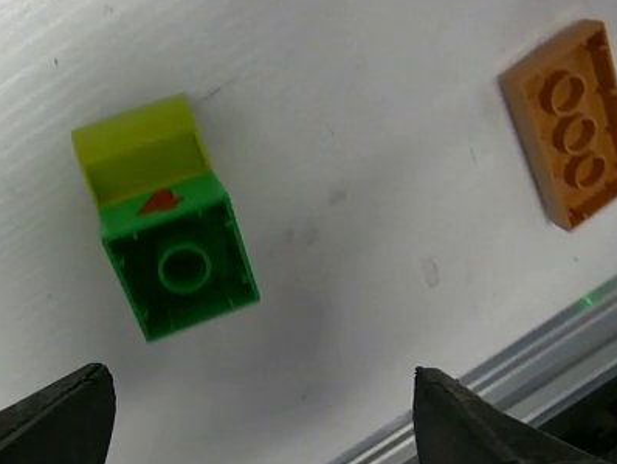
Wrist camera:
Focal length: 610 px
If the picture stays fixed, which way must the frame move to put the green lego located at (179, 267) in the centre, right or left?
left
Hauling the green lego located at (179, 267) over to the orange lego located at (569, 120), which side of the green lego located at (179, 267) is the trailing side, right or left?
left
